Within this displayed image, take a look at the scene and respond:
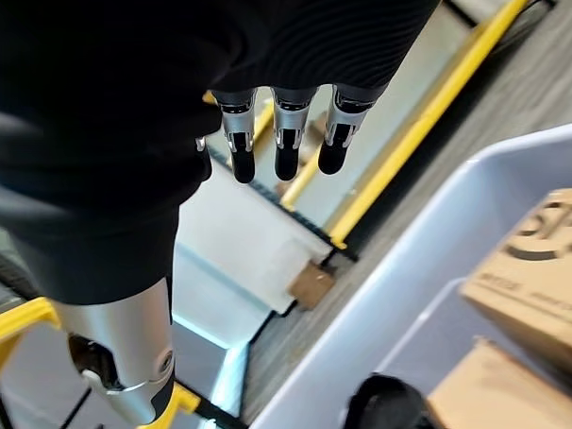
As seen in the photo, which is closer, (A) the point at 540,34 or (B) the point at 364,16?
(B) the point at 364,16

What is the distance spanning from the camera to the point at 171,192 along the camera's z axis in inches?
2.34

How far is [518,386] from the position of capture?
244mm

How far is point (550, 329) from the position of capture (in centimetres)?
20.9

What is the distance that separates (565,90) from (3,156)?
43.24 inches

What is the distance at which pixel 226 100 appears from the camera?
0.420 ft

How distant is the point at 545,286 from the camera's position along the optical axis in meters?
0.23

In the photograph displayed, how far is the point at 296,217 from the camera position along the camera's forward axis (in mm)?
1332

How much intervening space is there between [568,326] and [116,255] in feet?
0.89

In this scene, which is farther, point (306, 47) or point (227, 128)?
point (227, 128)

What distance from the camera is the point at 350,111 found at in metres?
0.14

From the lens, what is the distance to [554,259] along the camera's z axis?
240 mm

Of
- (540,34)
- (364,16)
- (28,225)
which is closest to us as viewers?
(28,225)

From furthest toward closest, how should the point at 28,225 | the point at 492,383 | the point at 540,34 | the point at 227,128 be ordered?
1. the point at 540,34
2. the point at 492,383
3. the point at 227,128
4. the point at 28,225

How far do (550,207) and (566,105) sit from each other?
0.71m

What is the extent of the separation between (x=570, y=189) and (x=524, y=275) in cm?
8.9

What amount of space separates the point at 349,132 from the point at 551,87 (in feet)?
3.30

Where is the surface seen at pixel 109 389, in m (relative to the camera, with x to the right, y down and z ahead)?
(-0.047, 0.047, 0.076)

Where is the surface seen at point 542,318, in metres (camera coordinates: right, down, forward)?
(0.182, 0.075, 0.219)

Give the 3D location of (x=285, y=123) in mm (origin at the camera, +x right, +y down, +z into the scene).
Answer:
(-1, -48, 159)

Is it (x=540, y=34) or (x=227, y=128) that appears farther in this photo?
(x=540, y=34)

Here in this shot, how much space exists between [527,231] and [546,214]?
2.1 cm

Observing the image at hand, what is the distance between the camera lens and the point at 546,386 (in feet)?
0.75
